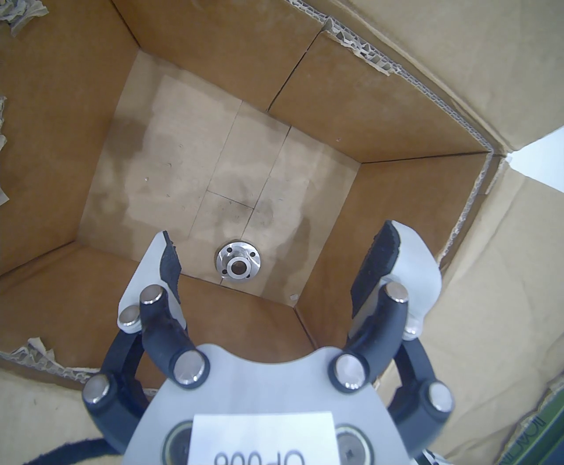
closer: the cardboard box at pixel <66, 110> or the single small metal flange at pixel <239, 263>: The cardboard box
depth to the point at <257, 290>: 29.2 cm
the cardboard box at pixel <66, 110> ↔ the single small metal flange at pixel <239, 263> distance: 21.0 cm
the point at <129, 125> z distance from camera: 21.7 cm
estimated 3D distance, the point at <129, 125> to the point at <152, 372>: 23.0 cm
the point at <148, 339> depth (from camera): 6.7 cm
